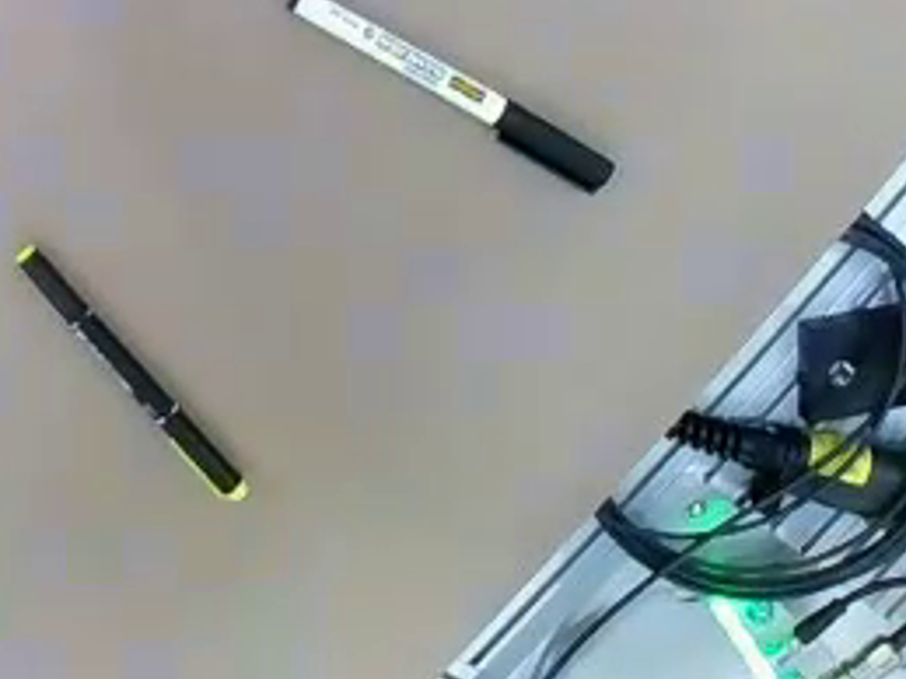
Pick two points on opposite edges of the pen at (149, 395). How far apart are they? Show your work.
Physical size: about 13.3 cm
Edge pixels: (21, 251), (240, 496)
Apparent size = sqrt((240 - 21)^2 + (496 - 251)^2) = 329 px
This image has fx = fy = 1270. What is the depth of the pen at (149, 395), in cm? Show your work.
Distance from the camera = focal length * physical size / apparent size = 1270 * 13.3 / 329 = 51.3 cm
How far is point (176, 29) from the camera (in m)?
0.440
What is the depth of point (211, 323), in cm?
48.8
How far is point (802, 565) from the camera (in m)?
0.719
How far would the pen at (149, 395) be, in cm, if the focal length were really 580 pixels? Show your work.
Distance from the camera = focal length * physical size / apparent size = 580 * 13.3 / 329 = 23.4 cm
